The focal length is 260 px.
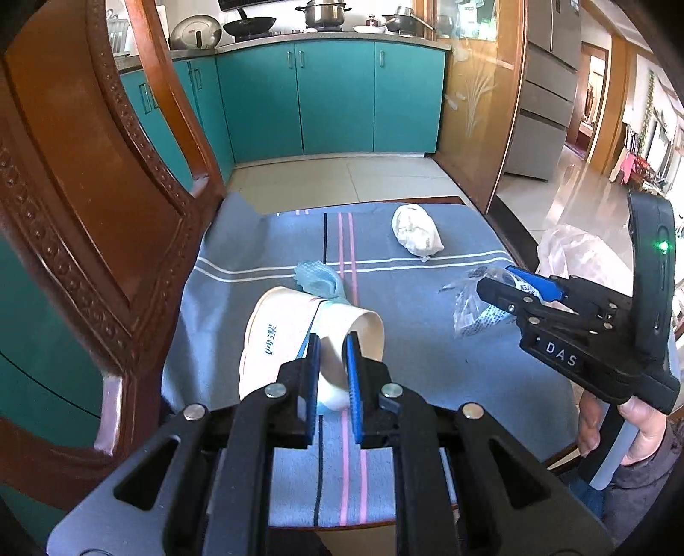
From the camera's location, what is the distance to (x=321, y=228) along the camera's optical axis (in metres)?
0.35

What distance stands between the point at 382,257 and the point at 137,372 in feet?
0.93

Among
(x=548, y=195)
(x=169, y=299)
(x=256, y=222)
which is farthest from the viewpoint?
(x=548, y=195)

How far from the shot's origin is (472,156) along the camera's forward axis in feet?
3.62

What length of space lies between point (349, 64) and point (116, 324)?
1.47 metres

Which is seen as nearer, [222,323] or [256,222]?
[222,323]

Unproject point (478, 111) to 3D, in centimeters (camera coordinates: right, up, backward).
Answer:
(71.2, 79.2, -93.9)

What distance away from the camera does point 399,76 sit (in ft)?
3.60

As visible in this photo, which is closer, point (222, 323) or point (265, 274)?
point (222, 323)

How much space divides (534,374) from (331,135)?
1.49m

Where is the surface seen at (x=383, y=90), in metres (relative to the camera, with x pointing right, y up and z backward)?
(0.286, 1.014, -1.162)

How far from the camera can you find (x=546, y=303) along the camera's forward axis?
0.15 meters

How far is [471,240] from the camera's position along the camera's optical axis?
1.060 feet

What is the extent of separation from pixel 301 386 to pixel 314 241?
27.2 cm

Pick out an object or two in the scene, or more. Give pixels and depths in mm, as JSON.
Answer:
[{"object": "blue striped cloth", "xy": [427, 364], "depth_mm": 222}, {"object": "paper cup", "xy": [291, 337], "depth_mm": 130}]

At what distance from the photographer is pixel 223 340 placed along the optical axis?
0.25 metres

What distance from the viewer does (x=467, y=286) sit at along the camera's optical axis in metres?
0.20

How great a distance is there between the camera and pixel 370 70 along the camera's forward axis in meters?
1.07
